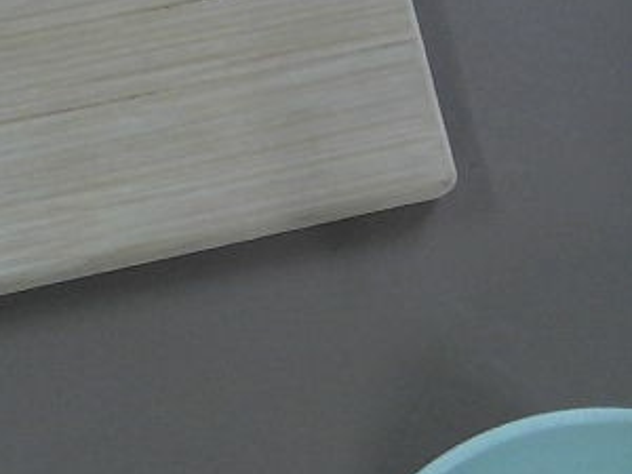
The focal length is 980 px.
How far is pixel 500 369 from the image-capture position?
27.1 centimetres

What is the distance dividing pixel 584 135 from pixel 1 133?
0.526 ft

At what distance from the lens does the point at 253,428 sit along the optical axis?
10.29 inches

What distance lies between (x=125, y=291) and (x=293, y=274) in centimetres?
4.6

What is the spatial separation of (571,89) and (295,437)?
125 mm

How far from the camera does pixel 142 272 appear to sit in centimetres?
26.3

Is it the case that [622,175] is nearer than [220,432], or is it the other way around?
[220,432]

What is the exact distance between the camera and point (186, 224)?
25.0 centimetres

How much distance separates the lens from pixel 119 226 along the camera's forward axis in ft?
0.813

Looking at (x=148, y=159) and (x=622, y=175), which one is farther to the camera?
(x=622, y=175)

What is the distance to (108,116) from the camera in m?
0.251

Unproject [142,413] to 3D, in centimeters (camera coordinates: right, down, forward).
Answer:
(-4.6, 4.7, 25.9)

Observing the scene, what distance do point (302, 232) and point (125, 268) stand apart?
0.049 m

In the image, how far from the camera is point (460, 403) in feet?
0.882

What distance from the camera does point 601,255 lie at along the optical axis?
278 mm

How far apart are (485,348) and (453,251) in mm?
28

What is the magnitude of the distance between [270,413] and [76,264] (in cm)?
6.5

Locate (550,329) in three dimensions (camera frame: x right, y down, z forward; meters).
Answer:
(0.064, 0.025, 0.274)

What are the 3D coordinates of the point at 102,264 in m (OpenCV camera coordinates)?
(-0.055, 0.007, 0.249)

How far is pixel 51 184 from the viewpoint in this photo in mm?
247
